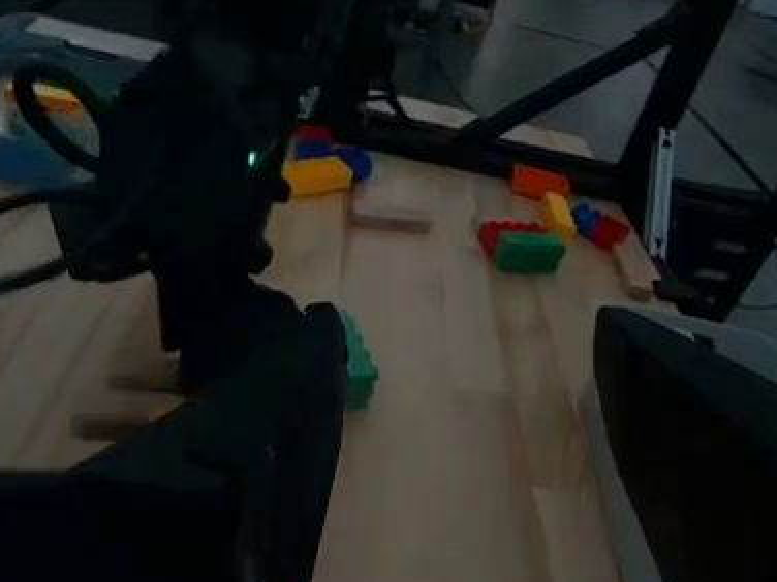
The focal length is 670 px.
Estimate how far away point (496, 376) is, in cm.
51.1
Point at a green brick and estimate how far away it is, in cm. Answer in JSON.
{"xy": [530, 252], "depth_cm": 63.2}
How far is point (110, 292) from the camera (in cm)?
48.3
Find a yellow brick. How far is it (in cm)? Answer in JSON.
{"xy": [315, 176], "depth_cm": 65.8}
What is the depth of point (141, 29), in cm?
300.9
